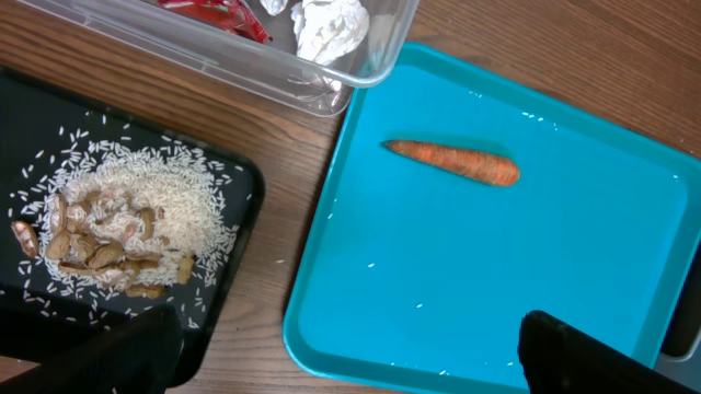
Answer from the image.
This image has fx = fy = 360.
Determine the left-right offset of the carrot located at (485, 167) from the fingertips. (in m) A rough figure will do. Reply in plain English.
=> To be in line with the carrot located at (485, 167), the fingertips should slide 0.12 m right.
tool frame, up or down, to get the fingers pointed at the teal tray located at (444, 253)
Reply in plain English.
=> In the end effector's frame, pointing straight at the teal tray located at (444, 253) requires the gripper to move down.
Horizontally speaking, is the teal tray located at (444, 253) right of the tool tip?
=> Yep.
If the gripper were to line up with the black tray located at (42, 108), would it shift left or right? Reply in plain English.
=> To center on the black tray located at (42, 108), the arm must translate left.
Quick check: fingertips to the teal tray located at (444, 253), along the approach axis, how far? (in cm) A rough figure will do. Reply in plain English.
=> In the pointing direction, the distance still to close between the jaws and the teal tray located at (444, 253) is 21 cm.
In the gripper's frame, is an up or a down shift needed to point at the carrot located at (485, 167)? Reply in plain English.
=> For pointing at the carrot located at (485, 167), the required vertical shift in the gripper frame is down.
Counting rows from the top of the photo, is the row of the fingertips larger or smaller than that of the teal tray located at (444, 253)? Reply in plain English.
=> The row number is larger for the fingertips.
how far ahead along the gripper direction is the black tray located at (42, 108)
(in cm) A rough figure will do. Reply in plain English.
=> The remaining forward travel before the fingers are even with the black tray located at (42, 108) is 19 cm.
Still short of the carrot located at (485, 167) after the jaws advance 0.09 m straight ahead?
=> Yep.
